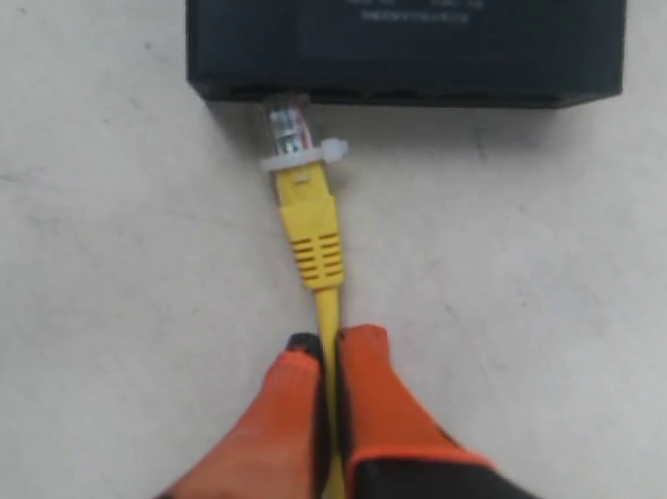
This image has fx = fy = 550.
**Question:** I want to know how far the spot at 503,496 is from the spot at 408,245. [inches] Reply in plain English.
**Answer:** I get 2.9 inches.

**Question:** What is the depth separation between the spot at 316,425 and the spot at 106,344, the farther of the two, in inches? Reply in plain English.
**Answer:** Around 1.4 inches, I think.

**Question:** Depth reading at the spot at 503,496, in inches? Reply in plain English.
**Answer:** The spot at 503,496 sits about 2.5 inches away.

**Question:** How far does the spot at 316,425 sit from the spot at 231,23, in inches? Reply in plain English.
**Answer:** About 2.8 inches, straight-line.

